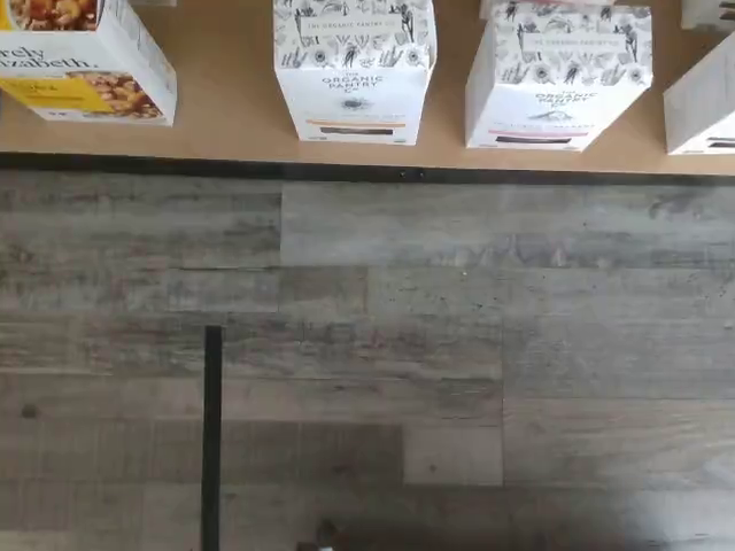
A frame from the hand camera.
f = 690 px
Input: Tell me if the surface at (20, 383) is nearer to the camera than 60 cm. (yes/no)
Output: no
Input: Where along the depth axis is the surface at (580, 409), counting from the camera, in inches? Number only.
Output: 29.6
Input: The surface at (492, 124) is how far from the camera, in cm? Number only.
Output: 62.6
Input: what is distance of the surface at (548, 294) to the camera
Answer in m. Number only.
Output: 0.765
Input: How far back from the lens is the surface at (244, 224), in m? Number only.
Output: 0.775
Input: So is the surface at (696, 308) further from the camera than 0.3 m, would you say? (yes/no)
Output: yes
